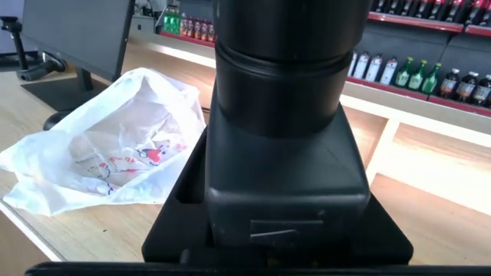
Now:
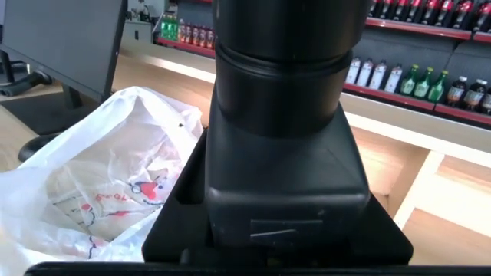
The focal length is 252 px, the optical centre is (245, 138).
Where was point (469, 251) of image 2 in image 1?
[425, 208]
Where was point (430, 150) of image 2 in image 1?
[389, 120]
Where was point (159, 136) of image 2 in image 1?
[162, 114]
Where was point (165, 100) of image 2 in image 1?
[168, 80]
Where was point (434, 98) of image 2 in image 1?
[427, 90]
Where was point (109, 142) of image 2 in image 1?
[120, 116]
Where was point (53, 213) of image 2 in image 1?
[77, 168]
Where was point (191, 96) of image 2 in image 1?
[192, 78]
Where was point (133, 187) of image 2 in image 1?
[140, 153]
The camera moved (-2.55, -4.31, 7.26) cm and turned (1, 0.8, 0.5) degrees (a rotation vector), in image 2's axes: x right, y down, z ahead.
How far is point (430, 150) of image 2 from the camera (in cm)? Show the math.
In image 1: (389, 120)
Lens distortion: small
Without the rotation = (389, 120) rotated by (-1, -0.8, -0.5) degrees = (384, 123)
Parallax in x = 384 - 430 = -46 px
Pixels from centre = 384 - 245 = 139 px
Depth = (focal length * move right - pixels from centre * move ahead) / parallax = (252 * (-2.55) - 139 * 7.26) / (-46) = (-642.6 - 1009.14) / (-46) = -1651.74 / (-46) = 35.9 cm
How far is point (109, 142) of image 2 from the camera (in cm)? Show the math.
In image 1: (120, 116)
Lens distortion: small
Without the rotation = (120, 116) rotated by (-1, -0.8, -0.5) degrees = (116, 121)
Parallax in y = 121 - 142 = -21 px
Pixels from centre = 121 - 138 = -17 px
Depth = (focal length * move down - pixels from centre * move ahead) / parallax = (252 * (-4.31) - (-17) * 7.26) / (-21) = (-1086.12 - (-123.42)) / (-21) = -962.7 / (-21) = 45.8 cm
